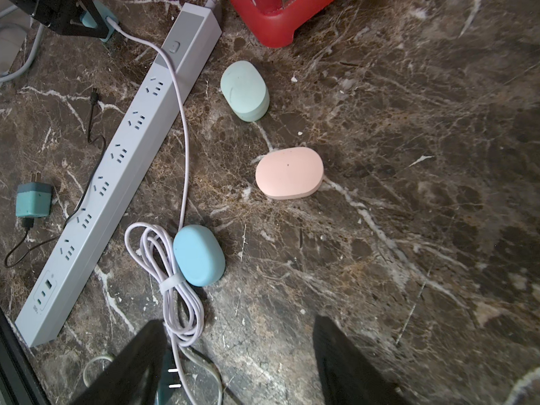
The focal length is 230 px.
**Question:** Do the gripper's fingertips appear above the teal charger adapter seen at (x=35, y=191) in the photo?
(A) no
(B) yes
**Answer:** (A)

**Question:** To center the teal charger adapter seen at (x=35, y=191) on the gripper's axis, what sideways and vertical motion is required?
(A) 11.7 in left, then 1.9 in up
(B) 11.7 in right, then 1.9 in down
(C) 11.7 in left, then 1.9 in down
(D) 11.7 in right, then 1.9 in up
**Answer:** (C)

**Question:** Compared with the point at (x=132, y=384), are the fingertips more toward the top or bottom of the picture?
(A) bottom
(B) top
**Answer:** (B)

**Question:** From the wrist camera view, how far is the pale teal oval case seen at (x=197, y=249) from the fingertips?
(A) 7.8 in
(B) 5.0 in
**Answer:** (B)

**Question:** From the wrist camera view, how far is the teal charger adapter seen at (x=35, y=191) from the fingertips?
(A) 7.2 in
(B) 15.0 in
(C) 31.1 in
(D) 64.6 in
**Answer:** (B)

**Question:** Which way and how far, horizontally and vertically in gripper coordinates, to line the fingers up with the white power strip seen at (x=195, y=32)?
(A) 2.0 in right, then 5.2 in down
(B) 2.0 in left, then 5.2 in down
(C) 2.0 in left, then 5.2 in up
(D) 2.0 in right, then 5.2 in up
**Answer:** (C)

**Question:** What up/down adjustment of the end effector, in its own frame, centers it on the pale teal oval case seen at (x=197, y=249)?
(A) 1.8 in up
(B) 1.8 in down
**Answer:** (B)

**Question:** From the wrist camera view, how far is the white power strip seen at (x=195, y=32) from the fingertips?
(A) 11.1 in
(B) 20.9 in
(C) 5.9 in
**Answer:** (A)

